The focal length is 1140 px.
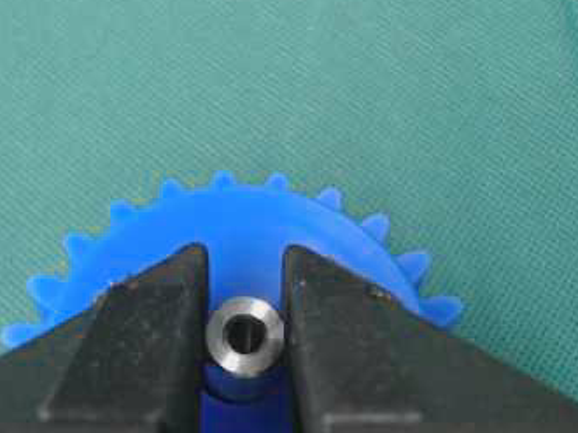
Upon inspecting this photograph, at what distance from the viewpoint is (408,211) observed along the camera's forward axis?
9.05 inches

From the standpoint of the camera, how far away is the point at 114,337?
0.115m

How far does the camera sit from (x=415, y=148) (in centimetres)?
23.7

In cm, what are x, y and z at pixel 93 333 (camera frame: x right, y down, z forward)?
(-2.0, 1.2, 11.5)

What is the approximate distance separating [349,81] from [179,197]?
2.93 inches

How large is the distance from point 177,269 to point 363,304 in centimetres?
2.5

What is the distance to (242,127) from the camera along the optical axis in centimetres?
23.8

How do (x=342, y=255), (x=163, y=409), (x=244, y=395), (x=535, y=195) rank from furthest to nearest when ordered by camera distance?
(x=535, y=195)
(x=342, y=255)
(x=244, y=395)
(x=163, y=409)

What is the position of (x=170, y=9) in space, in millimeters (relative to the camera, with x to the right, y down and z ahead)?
(-26, -45, 250)

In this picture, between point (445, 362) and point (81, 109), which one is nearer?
point (445, 362)

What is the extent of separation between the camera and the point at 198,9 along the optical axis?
0.250m

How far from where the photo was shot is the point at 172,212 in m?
0.179

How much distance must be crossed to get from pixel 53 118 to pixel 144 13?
0.106 feet

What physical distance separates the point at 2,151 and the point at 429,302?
9.7cm

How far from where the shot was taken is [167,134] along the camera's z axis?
0.774ft

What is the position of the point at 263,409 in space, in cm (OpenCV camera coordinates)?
(-0.4, 2.7, 15.9)

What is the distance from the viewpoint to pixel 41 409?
0.317ft

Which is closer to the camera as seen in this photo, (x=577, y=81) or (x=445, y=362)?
(x=445, y=362)

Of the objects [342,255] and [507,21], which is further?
[507,21]

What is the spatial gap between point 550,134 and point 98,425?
0.164m

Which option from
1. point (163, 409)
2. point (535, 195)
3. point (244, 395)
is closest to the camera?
point (163, 409)

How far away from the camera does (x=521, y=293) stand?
0.223 meters

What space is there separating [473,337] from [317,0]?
3.29 inches
